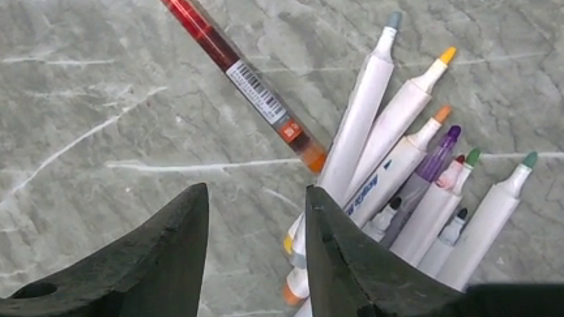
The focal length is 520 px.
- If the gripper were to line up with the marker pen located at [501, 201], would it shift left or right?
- right
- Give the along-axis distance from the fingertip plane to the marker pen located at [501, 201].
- 3.3 centimetres
